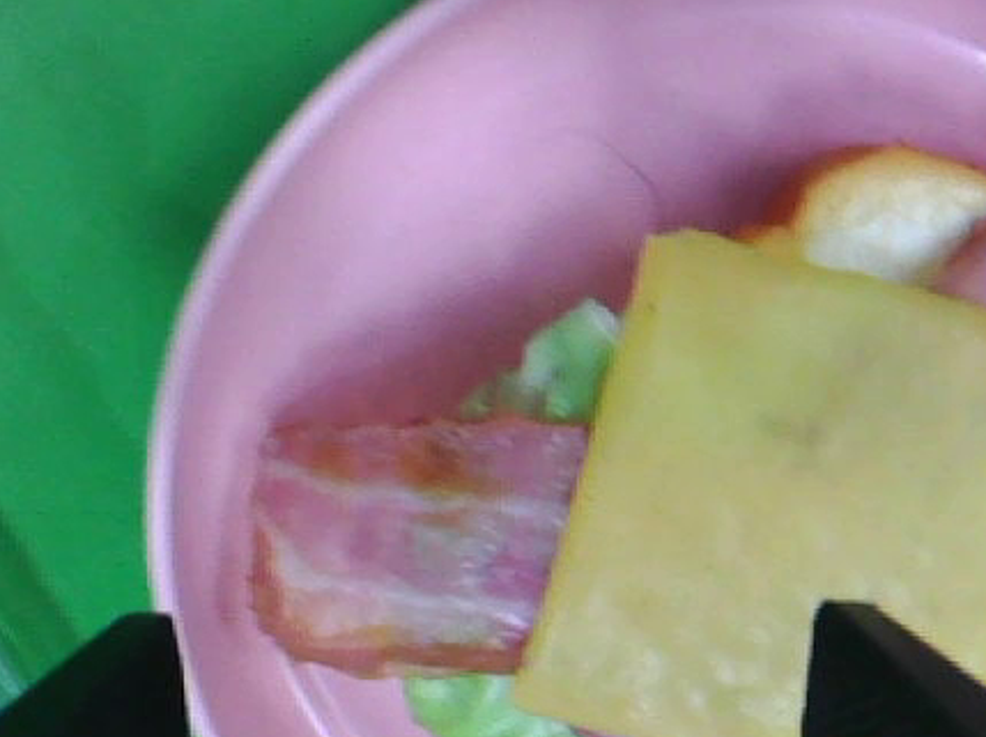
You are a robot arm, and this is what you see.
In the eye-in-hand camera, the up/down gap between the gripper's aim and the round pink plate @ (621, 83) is 2.1 inches up.
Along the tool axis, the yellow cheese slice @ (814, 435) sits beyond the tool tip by 2.6 inches.
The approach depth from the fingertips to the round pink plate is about 3.9 inches.
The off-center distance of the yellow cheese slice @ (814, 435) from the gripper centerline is 2.1 inches to the right.
